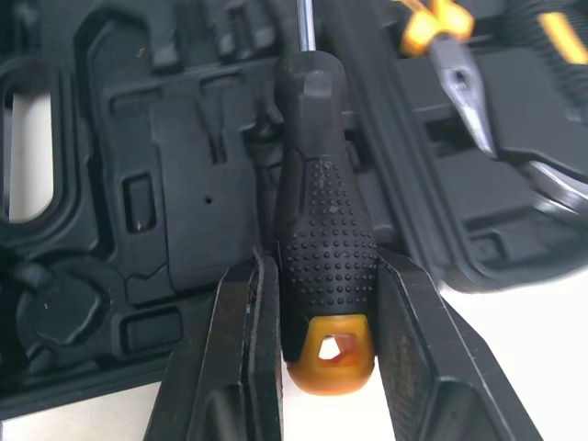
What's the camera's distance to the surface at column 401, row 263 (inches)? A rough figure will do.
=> 3 in.
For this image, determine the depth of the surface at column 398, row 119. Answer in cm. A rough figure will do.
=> 17 cm.
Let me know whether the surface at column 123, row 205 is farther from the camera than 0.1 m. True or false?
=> True.
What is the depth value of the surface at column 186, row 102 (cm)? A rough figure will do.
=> 18 cm.
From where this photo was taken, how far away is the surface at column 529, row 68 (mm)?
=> 177 mm.
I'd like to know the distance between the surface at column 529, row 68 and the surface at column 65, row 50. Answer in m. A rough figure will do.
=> 0.24 m.
